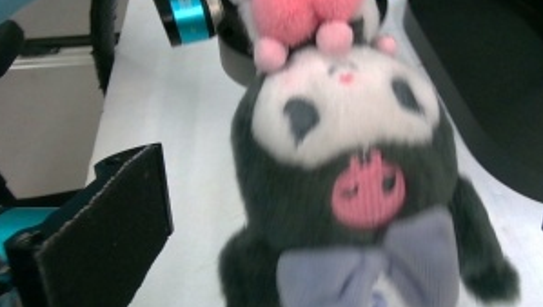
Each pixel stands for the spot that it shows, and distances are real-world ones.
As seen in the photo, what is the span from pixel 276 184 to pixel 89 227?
0.143 ft

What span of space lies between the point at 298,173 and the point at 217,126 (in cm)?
25.3

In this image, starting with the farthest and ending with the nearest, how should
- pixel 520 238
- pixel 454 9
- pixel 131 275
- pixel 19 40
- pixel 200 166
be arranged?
pixel 19 40 → pixel 454 9 → pixel 200 166 → pixel 520 238 → pixel 131 275

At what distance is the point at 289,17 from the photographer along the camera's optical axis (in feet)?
0.319

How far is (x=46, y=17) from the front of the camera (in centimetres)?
168.2

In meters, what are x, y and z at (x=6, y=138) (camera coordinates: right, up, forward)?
(-0.789, 0.045, 1.271)

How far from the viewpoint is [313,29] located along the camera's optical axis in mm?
101

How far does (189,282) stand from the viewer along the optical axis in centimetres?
26.1

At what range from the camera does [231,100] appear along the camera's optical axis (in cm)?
35.6

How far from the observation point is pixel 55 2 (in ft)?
5.725

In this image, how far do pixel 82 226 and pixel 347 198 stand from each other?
5.4 centimetres

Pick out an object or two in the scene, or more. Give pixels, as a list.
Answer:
- lilac bow (422,271)

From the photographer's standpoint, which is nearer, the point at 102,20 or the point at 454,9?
the point at 102,20

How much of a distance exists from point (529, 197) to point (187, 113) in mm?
279

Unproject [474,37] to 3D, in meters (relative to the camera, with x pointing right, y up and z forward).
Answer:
(0.209, 0.119, 0.381)

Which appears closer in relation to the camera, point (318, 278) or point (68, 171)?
point (318, 278)

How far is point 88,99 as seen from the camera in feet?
4.418

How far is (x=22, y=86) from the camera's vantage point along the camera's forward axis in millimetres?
1414
